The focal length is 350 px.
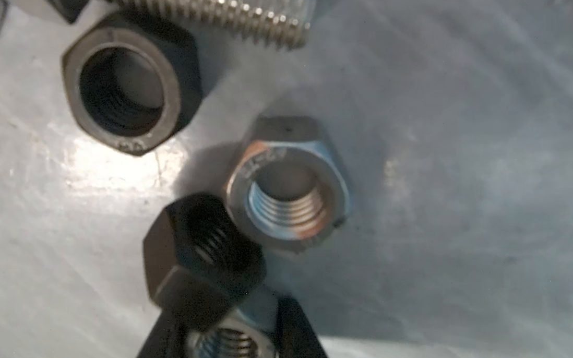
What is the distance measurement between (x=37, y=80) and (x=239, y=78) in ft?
0.154

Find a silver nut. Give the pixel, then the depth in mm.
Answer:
(233,350), 95 mm

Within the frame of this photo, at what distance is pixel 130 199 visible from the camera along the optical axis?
0.086 m

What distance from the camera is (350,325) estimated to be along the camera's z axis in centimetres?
10.4

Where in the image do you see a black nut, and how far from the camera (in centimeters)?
[201,253], 7.1 centimeters

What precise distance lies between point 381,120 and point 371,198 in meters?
0.018

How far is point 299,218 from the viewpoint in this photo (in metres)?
0.076

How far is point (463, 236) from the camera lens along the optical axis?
91 mm

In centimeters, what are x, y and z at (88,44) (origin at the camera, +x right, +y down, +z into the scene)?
(-3.4, -2.1, 5.3)

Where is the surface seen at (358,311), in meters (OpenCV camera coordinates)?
(0.017, 0.031, 0.102)

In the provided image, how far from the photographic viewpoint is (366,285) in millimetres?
98

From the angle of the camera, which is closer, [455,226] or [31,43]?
[31,43]

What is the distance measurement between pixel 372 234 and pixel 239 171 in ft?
0.130

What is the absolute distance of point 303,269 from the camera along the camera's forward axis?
0.312ft

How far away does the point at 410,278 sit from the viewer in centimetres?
9.7

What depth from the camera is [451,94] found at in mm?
74

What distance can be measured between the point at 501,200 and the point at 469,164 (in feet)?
0.038

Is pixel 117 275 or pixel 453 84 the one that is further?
pixel 117 275
